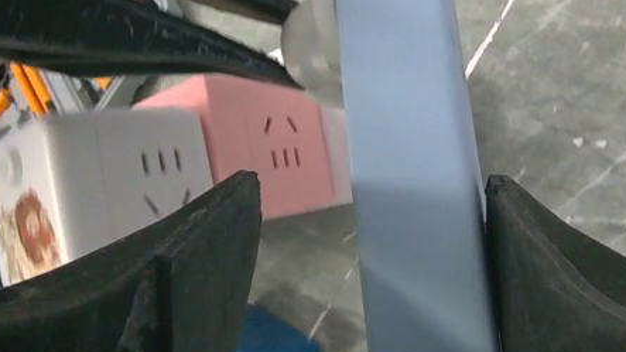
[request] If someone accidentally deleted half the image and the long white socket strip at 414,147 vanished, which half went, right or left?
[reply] Right
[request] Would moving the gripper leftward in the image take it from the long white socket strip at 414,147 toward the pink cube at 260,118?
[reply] Yes
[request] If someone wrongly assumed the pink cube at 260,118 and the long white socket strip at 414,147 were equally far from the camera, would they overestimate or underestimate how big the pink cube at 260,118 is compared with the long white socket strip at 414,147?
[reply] Underestimate
